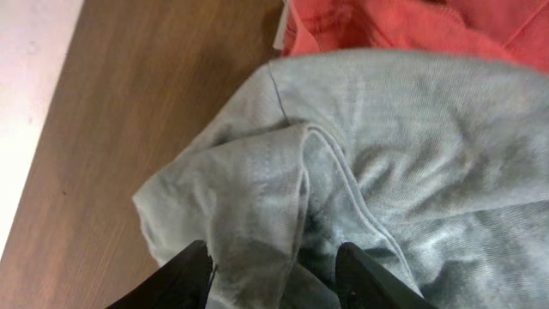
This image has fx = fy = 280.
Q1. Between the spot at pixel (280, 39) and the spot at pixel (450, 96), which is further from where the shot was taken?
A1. the spot at pixel (280, 39)

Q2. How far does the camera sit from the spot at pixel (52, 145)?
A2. ~266 mm

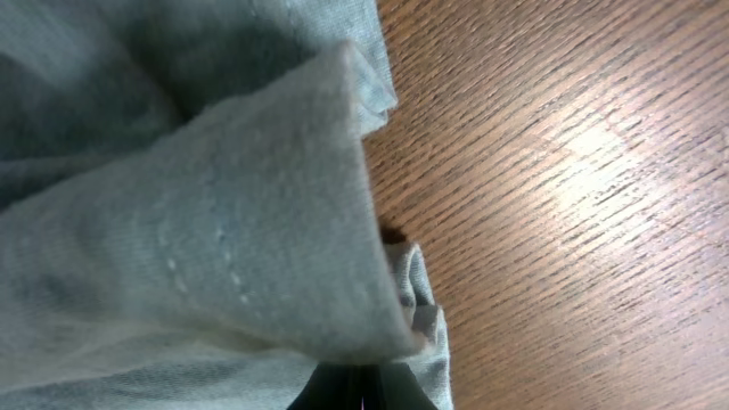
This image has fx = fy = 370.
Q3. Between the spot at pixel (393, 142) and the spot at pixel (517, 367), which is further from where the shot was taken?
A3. the spot at pixel (517, 367)

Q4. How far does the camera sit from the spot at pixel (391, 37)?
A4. ~70 mm

